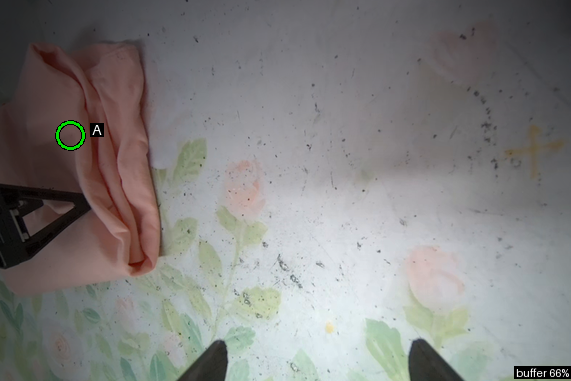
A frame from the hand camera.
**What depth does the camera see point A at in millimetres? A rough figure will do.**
roughly 254 mm

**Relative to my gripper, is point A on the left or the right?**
left

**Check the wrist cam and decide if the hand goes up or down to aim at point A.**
up

